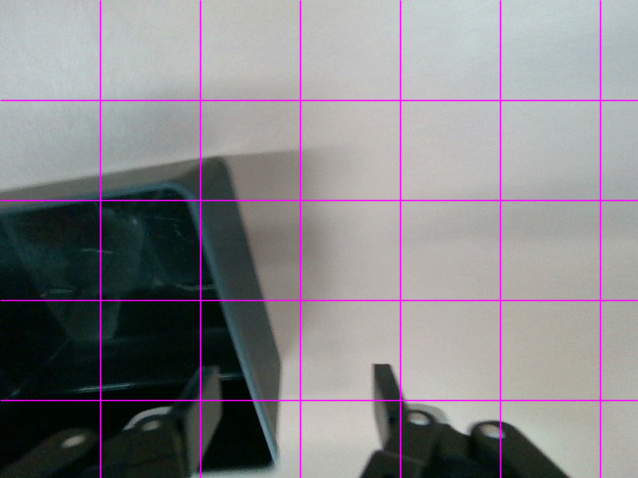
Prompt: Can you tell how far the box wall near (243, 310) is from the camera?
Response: 25.1 cm

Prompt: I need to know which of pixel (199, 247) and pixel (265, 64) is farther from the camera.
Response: pixel (199, 247)

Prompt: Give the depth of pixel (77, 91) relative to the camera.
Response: 28.6 cm

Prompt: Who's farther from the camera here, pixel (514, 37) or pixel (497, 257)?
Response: pixel (497, 257)

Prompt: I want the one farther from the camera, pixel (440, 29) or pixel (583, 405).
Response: pixel (583, 405)

